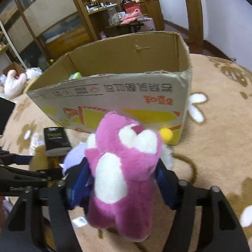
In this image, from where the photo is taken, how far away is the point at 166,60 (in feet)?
0.618

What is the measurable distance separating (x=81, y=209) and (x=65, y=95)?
158 millimetres

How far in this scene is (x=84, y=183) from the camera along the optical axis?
85 millimetres

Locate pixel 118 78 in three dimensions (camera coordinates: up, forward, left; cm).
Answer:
(3.8, 9.0, 0.6)

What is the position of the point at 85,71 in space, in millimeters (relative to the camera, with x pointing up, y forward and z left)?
(135, 262, 98)

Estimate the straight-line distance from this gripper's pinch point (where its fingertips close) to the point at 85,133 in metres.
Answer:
0.109

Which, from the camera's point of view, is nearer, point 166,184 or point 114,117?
point 166,184

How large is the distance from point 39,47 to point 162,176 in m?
1.765

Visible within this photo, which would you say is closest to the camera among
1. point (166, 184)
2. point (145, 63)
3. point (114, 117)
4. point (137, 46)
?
point (166, 184)

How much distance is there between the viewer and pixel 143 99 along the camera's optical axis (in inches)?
4.02

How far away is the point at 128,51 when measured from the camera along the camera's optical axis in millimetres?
196

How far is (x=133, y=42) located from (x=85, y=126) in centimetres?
17.3

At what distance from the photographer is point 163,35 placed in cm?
15.0

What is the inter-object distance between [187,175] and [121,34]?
1.563m

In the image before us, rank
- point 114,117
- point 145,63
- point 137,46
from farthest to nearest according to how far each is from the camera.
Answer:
point 145,63
point 137,46
point 114,117

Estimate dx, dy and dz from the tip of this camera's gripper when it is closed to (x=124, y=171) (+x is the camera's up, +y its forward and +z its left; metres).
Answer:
(0.006, -0.044, -0.002)

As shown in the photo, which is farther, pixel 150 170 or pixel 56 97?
pixel 56 97

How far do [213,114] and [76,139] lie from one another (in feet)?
0.808

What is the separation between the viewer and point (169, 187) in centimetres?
7.0

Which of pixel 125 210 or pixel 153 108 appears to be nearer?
pixel 125 210

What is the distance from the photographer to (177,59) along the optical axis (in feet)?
0.580

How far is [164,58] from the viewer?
0.187 metres

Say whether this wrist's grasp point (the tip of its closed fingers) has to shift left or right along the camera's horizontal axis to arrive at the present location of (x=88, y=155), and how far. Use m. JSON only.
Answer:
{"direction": "left", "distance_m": 0.029}

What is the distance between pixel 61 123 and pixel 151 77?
7.93 inches

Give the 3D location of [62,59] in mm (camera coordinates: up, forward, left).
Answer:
(152, 213, 144)

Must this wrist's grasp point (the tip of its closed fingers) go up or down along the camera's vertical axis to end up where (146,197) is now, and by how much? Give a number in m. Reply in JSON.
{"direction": "down", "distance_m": 0.020}

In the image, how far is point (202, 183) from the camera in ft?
0.379
